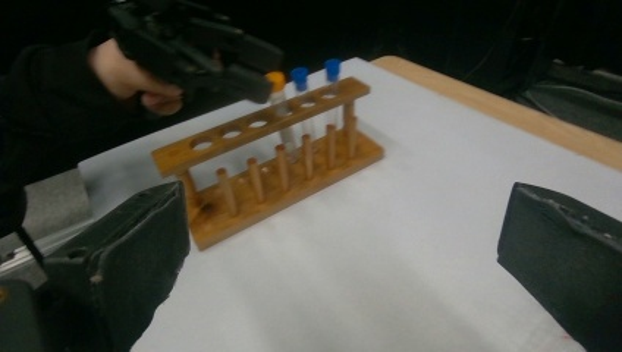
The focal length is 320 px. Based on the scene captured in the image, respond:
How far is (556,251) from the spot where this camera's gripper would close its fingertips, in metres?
0.063

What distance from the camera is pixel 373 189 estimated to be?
361 mm

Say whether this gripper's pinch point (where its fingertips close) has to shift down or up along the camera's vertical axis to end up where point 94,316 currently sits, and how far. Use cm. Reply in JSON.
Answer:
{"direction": "down", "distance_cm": 1.8}

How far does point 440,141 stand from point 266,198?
242 millimetres

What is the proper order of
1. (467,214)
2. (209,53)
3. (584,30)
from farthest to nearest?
(584,30)
(467,214)
(209,53)

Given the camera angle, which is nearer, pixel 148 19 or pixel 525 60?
pixel 148 19

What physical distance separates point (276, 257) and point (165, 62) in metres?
0.191

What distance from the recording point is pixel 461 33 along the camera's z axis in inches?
54.41

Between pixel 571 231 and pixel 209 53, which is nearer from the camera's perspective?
pixel 571 231

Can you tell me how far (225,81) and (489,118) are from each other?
37.7 cm

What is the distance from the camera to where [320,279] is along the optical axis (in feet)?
0.926

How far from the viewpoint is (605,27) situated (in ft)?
5.447

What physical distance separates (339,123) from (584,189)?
0.974ft

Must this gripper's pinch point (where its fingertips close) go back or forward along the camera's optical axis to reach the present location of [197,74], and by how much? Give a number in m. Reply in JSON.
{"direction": "forward", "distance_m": 0.130}

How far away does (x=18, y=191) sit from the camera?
314 mm

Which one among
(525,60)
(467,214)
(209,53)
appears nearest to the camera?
(209,53)

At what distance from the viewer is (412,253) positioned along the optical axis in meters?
0.297

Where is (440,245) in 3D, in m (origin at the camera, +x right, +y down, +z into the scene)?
(0.123, 0.066, 0.300)

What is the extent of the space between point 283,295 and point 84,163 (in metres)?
0.345

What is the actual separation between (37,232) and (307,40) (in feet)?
4.136

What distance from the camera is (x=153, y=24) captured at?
25.0 cm

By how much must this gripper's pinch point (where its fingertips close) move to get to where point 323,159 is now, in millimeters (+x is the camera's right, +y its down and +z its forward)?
(7, -26, 268)

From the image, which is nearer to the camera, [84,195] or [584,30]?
[84,195]

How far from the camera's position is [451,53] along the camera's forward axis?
145.1cm

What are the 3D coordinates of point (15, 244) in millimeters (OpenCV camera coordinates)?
(-1070, 249, 1149)

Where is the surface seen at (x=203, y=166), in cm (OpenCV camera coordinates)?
(-13.7, -1.2, 40.8)

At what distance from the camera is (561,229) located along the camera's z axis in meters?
0.069
